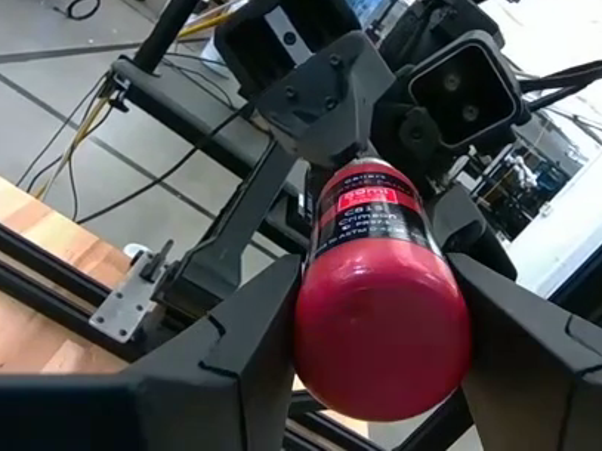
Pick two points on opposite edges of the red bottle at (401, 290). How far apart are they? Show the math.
Physical span ≈ 2.8 cm
Endpoints: (301, 290), (459, 290)
Span in pixels = 459 - 301 = 158 px
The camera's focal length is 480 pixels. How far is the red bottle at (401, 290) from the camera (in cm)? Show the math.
Depth = focal length * physical span / span in pixels = 480 * 2.8 / 158 = 8.5 cm
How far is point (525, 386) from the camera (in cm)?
7.0
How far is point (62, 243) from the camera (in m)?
0.651
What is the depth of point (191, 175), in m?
3.069
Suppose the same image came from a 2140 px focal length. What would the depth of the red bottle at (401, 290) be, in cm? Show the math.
Depth = focal length * physical span / span in pixels = 2140 * 2.8 / 158 = 37.9 cm
